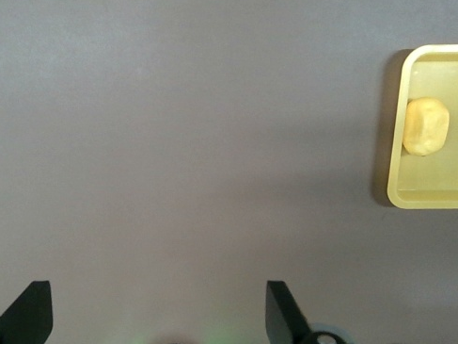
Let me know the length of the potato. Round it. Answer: 9 centimeters
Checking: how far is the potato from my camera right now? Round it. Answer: 56 centimeters
